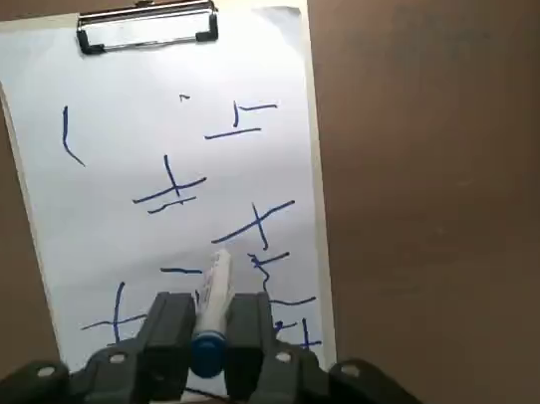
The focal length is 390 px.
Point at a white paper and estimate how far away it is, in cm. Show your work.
Pixel: (140, 107)
Edge pixels: (26, 203), (313, 180)
Apparent span = √((313 - 26)² + (203 - 180)²) = 288 px
True span ≈ 21.5 cm
Distance from the camera = focal length × true span / apparent span = 390 × 21.5 / 288 = 29.1 cm
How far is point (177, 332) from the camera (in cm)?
11.6
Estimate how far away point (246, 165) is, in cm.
28.6
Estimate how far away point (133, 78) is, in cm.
27.1
